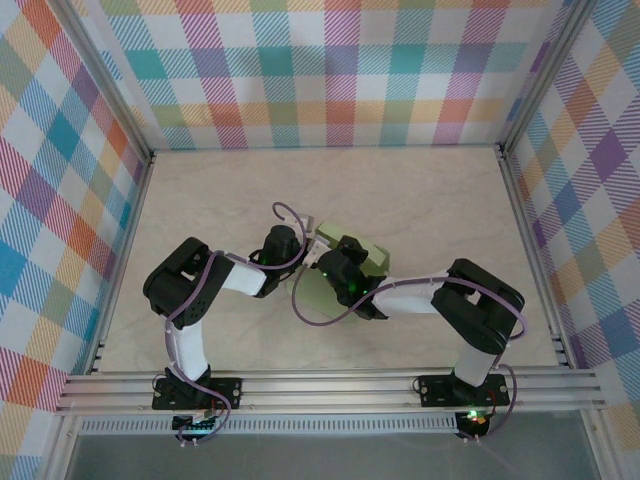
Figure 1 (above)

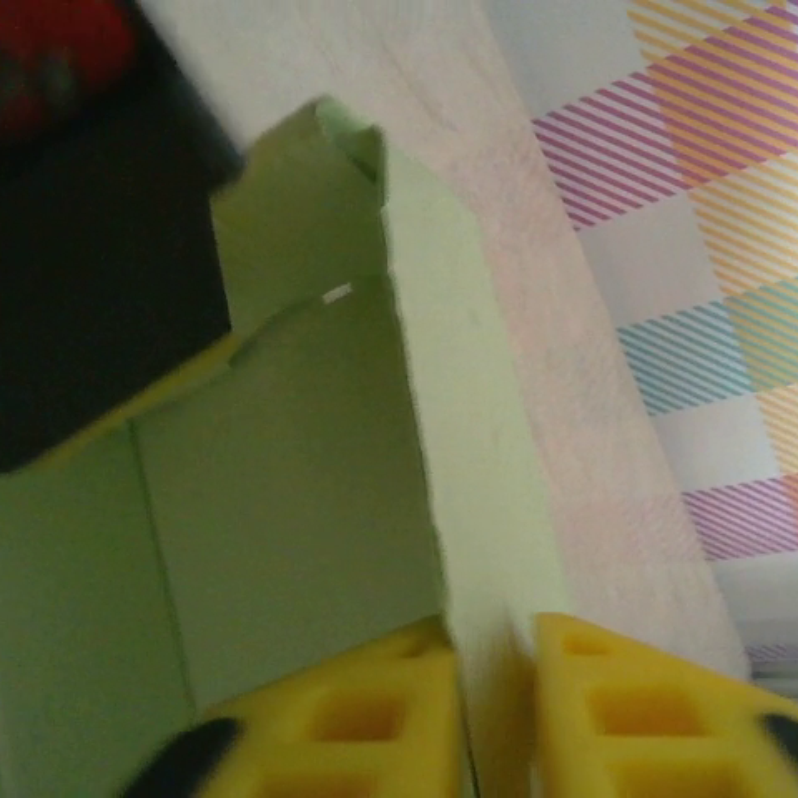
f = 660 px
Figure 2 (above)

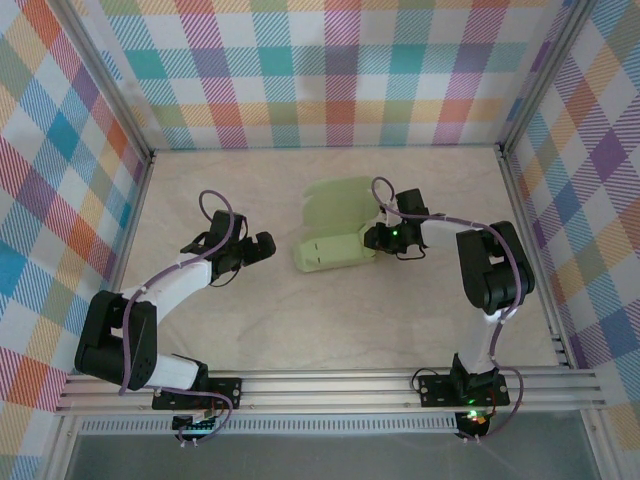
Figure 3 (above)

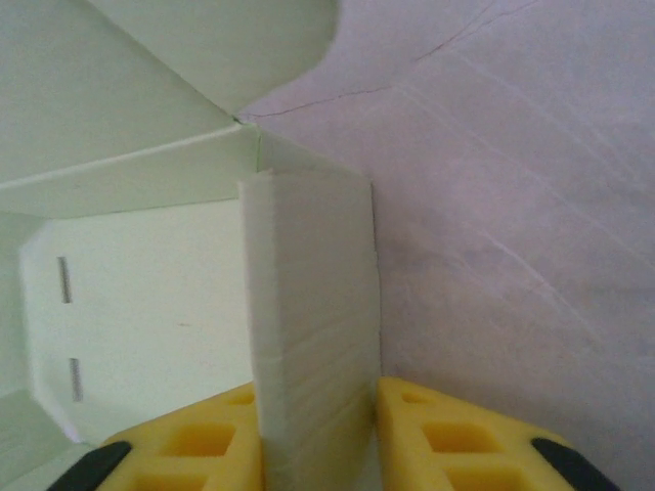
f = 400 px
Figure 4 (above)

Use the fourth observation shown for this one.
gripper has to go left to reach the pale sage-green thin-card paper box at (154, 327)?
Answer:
yes
